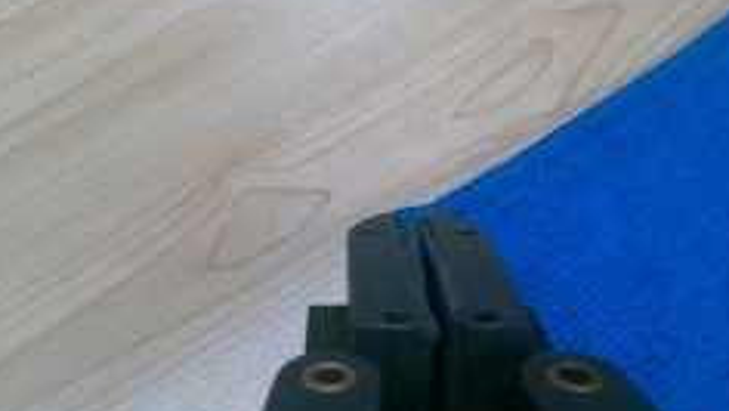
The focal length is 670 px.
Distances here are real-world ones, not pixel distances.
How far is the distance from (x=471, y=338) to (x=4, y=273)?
0.108 metres

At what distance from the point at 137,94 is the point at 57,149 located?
23mm

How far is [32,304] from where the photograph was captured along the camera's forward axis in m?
0.136

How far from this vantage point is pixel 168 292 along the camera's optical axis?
5.49 inches

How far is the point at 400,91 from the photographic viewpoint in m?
0.168

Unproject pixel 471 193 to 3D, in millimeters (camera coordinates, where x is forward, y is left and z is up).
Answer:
(153, -24, 3)

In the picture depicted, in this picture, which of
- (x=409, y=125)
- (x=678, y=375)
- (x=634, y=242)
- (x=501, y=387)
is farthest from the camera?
(x=409, y=125)

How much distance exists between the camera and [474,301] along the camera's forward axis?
0.274 feet

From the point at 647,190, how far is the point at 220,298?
0.098 m

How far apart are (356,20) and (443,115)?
0.036 m

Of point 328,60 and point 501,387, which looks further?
point 328,60

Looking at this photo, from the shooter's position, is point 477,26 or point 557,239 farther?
point 477,26

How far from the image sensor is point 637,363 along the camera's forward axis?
0.406 feet

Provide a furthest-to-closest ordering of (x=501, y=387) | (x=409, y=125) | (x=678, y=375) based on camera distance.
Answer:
(x=409, y=125), (x=678, y=375), (x=501, y=387)

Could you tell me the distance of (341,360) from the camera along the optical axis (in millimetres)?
76

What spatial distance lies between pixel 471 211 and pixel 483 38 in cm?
5.5

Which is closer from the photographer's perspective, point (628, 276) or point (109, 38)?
point (628, 276)

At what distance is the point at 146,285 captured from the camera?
140mm

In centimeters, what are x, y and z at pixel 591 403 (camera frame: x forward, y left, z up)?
(6.7, -2.3, -2.0)

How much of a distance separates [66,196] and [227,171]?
3.6 centimetres

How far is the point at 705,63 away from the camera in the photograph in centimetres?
17.8

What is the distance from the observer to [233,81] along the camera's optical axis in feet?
0.545

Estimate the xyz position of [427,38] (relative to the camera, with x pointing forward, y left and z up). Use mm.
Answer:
(177, -16, 43)
